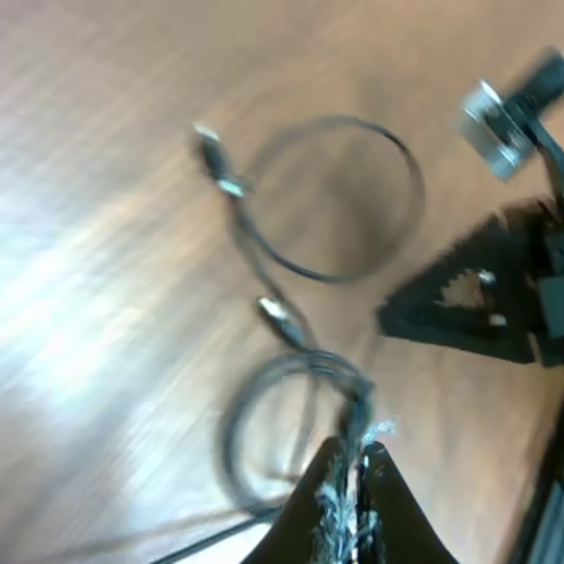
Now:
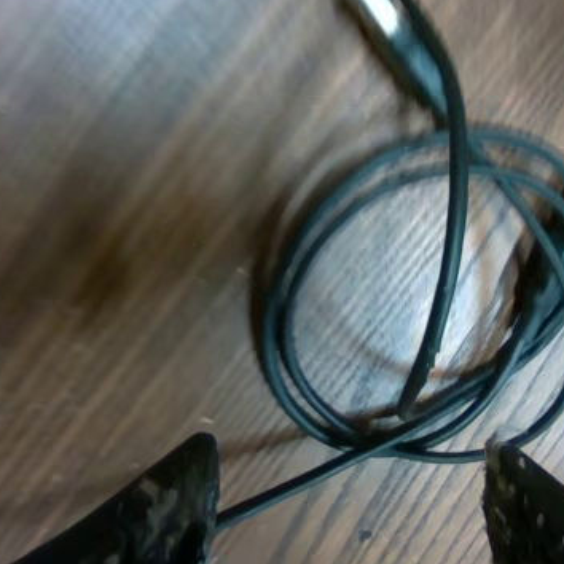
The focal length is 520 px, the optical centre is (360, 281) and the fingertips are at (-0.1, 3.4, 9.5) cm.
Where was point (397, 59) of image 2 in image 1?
[281, 328]
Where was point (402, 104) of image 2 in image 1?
[282, 343]
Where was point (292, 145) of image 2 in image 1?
[238, 359]
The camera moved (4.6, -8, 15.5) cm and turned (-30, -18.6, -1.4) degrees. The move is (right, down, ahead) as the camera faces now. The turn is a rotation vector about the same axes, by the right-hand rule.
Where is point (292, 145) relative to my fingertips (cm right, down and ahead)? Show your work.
In image 1: (238, 359)
Lens distortion: small
Corrected for the turn = (238, 359) rotated by (30, 18.6, 1.4) degrees = (413, 74)
Disparity in x = 413 - 292 = 121 px
Pixels from centre = 413 - 360 = 53 px
Depth = (focal length × move right - pixels from centre × move ahead) / disparity = (520 × 4.6 - 53 × 15.5) / 121 = (2392 - 821.5) / 121 = 1570.5 / 121 = 13.0 cm
Right of the camera = (x - centre x) × depth / focal length = (292 - 360) × 13.0 / 520 = -1.7 cm
Down from the camera = (y - centre y) × depth / focal length = (145 - 281) × 13.0 / 520 = -3.4 cm
From the fingertips = (right, down, depth) - fingertips = (-1.7, -3.4, 13.0) - (-0.1, 3.4, 9.5) = (-1.6, -6.8, 3.5) cm
Between the fingers? no
